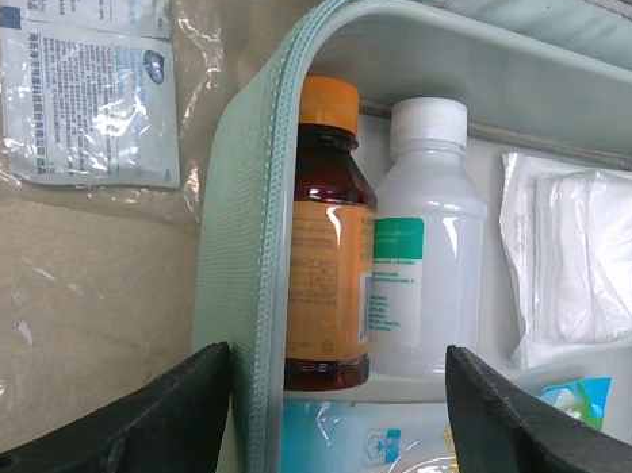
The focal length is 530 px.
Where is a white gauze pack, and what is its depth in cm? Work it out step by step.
Location: (581, 226)
Endpoints: (569, 356), (589, 168)
Apparent size = √((589 − 569)² + (356 − 168)²) = 189 px
Real size ≈ 9.0 cm
Distance = focal length × real size ÷ apparent size = 530 × 9.0 ÷ 189 = 25.2 cm
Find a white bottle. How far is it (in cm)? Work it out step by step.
Location: (431, 218)
Endpoints: (423, 375), (436, 99)
Apparent size = √((436 − 423)² + (375 − 99)²) = 276 px
Real size ≈ 9.8 cm
Distance = focal length × real size ÷ apparent size = 530 × 9.8 ÷ 276 = 18.8 cm
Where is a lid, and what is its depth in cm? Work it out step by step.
Location: (328, 100)
Endpoints: (326, 124), (336, 79)
Apparent size = √((336 − 326)² + (124 − 79)²) = 46 px
Real size ≈ 1.5 cm
Distance = focal length × real size ÷ apparent size = 530 × 1.5 ÷ 46 = 17.3 cm
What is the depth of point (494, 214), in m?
0.241
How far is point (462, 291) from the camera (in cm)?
18.5
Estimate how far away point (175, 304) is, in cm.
18.9
